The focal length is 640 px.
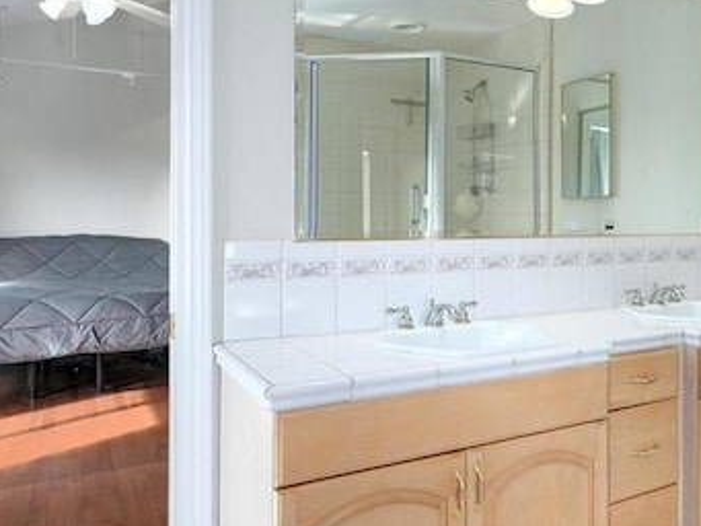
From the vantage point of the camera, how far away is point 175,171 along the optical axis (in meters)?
1.78

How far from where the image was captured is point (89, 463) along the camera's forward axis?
341 cm

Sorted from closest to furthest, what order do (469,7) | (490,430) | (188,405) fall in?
(490,430), (188,405), (469,7)

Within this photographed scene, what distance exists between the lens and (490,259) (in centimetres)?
215

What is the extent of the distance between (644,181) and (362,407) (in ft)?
5.70

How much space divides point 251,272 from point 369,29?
33.2 inches

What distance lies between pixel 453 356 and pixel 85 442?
2.86 m

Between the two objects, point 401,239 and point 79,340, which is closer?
point 401,239

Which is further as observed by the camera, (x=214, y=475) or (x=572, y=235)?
(x=572, y=235)

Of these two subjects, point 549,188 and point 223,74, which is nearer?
point 223,74

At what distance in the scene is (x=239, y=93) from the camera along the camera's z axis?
184 centimetres

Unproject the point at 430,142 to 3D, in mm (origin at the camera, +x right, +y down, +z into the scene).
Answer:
(273, -402, 2120)

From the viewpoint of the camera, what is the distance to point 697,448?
1800mm

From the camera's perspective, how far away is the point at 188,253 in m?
1.79

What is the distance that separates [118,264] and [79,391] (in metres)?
1.42

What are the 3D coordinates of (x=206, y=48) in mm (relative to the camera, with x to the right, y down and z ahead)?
(-365, -564, 1769)

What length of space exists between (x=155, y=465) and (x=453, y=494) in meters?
2.27

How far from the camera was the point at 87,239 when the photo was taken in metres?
6.02

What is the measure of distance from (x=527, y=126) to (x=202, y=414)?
1.45 m

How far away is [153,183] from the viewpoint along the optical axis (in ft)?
20.5

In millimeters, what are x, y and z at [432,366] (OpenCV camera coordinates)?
(190, 236, 1441)

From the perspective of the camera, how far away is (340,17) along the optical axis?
1.97 meters

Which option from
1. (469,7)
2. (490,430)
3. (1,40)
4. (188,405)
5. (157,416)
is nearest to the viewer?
(490,430)
